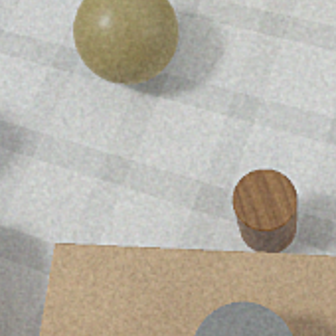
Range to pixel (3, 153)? 365 mm
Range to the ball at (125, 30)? 317 mm
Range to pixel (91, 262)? 230 mm
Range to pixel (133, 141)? 354 mm
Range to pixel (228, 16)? 371 mm
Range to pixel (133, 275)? 226 mm
